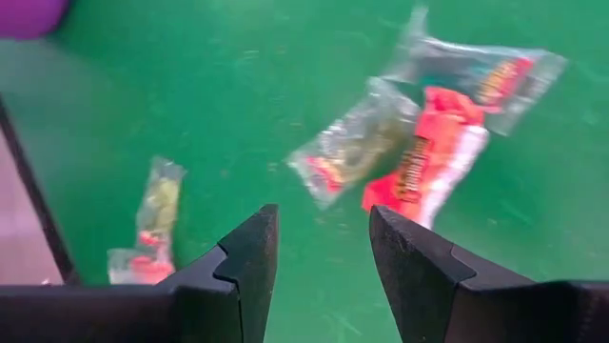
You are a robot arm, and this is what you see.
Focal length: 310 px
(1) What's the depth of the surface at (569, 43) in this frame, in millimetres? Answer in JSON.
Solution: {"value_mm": 138}
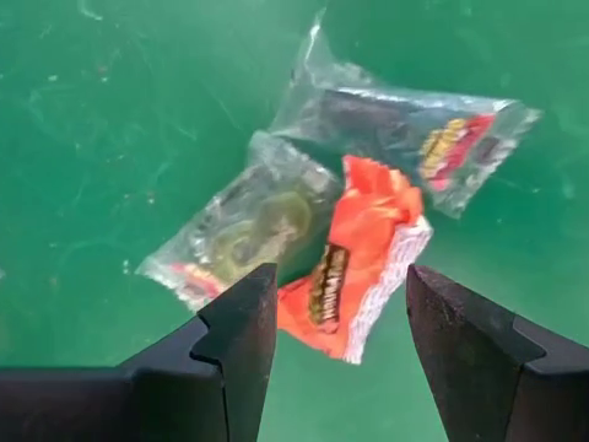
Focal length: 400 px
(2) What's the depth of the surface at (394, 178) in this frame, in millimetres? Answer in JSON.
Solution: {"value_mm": 112}
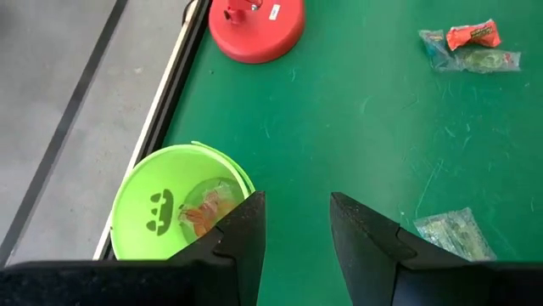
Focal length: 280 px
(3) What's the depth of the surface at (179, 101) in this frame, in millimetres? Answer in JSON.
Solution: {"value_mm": 424}
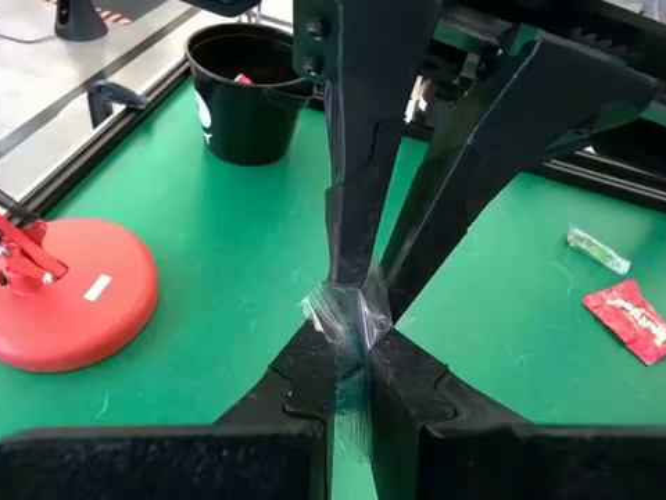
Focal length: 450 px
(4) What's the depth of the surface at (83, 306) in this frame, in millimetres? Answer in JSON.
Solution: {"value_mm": 349}
